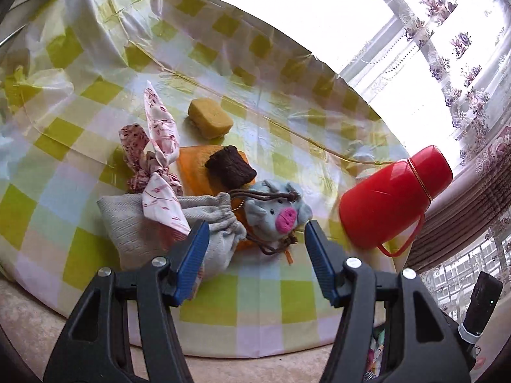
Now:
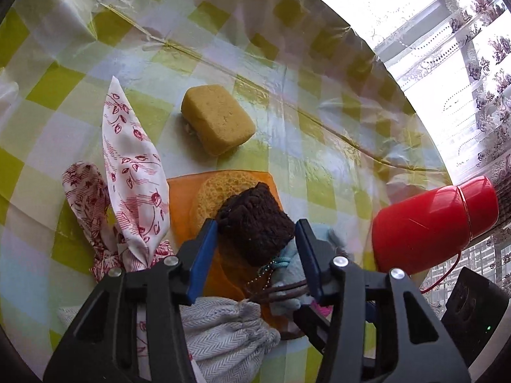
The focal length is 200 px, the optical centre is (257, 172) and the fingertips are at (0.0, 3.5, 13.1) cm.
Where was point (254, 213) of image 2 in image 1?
[229, 155]
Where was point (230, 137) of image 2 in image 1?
[217, 124]
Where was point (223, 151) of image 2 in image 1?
[213, 136]
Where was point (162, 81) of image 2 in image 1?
[174, 97]
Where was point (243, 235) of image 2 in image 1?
[222, 165]
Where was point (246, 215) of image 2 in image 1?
[224, 155]
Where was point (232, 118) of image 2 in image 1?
[218, 116]
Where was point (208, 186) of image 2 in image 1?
[203, 150]
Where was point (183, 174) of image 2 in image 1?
[189, 145]
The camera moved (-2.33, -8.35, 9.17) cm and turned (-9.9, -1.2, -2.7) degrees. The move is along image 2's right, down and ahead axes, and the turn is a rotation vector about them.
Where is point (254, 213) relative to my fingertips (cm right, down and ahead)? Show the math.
Match in image 1: (229, 155)
Lens distortion: small
Corrected for the turn = (229, 155) rotated by (9.9, 1.2, 2.7) degrees = (234, 118)
Shift in y = 118 - 213 = -95 px
Pixels from centre = 118 - 172 = -54 px
Depth = (focal length * move down - pixels from centre * move ahead) / shift = (200 * (-8.35) - (-54) * 9.17) / (-95) = (-1670 - (-495.18)) / (-95) = -1174.82 / (-95) = 12.4 cm
Right of the camera = (x - centre x) * depth / focal length = (254 - 257) * 12.4 / 200 = -0.2 cm
Down from the camera = (y - centre y) * depth / focal length = (213 - 172) * 12.4 / 200 = 2.5 cm
From the fingertips = (right, down, depth) - fingertips = (-0.2, 2.5, 12.4) - (0.0, 3.5, 13.1) = (-0.2, -1.0, -0.7) cm
Between the fingers? maybe
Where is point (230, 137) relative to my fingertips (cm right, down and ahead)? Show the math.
Match in image 1: (217, 124)
Lens distortion: small
Corrected for the turn = (217, 124) rotated by (9.9, 1.2, 2.7) degrees = (222, 84)
Shift in y = 84 - 137 = -53 px
Pixels from centre = 84 - 172 = -88 px
Depth = (focal length * move down - pixels from centre * move ahead) / shift = (200 * (-8.35) - (-88) * 9.17) / (-53) = (-1670 - (-806.96)) / (-53) = -863.04 / (-53) = 16.3 cm
Right of the camera = (x - centre x) * depth / focal length = (230 - 257) * 16.3 / 200 = -2.2 cm
Down from the camera = (y - centre y) * depth / focal length = (137 - 172) * 16.3 / 200 = -2.9 cm
From the fingertips = (right, down, depth) - fingertips = (-2.2, -2.9, 16.3) - (0.0, 3.5, 13.1) = (-2.2, -6.4, 3.2) cm
Between the fingers? no
